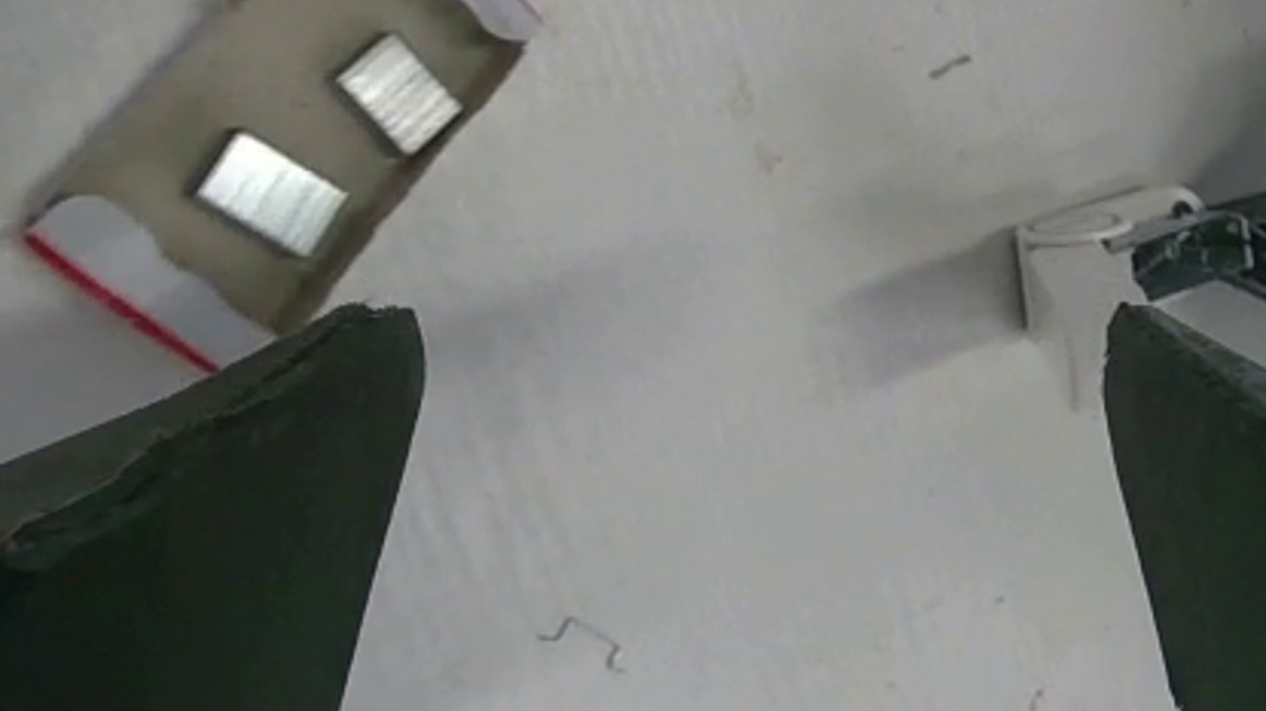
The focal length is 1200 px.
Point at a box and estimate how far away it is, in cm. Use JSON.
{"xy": [135, 218], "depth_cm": 16.5}
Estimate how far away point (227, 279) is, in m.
0.173
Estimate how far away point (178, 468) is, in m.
0.092
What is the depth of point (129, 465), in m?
0.092
